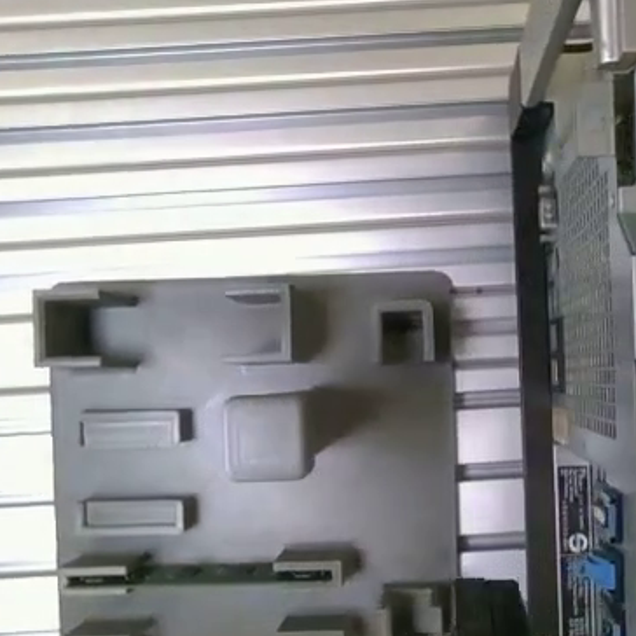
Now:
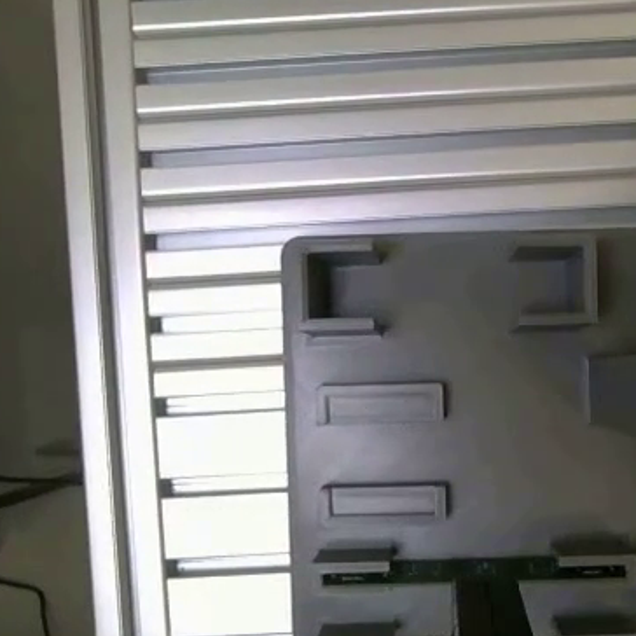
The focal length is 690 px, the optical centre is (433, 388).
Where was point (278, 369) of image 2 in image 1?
[47, 398]
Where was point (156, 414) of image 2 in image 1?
out of view
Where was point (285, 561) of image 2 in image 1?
[53, 566]
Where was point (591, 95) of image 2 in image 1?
[321, 156]
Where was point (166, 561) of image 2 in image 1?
out of view
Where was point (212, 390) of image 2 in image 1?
out of view
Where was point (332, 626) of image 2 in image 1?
[92, 623]
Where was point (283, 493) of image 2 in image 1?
[51, 506]
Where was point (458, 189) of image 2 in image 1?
[205, 240]
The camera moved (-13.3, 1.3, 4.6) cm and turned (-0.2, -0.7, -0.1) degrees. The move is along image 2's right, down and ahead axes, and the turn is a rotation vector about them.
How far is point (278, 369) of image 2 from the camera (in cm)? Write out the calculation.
In image 1: (47, 398)
Lens distortion: small
With the camera's turn undone = (47, 398) rotated by (0.2, 0.7, 0.1) degrees = (58, 395)
Disparity in x = 58 − 278 = -220 px
Pixels from centre = 58 − 433 = -375 px
Depth = (focal length × move right − pixels from centre × move ahead) / disparity = (690 × (-13.3) − (-375) × 4.6) / (-220) = (-9177 − (-1725)) / (-220) = -7452 / (-220) = 33.9 cm
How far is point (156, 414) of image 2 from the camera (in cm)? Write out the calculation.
In image 1: out of view, so can't triangulate
Depth by eye ≈ 33.7 cm
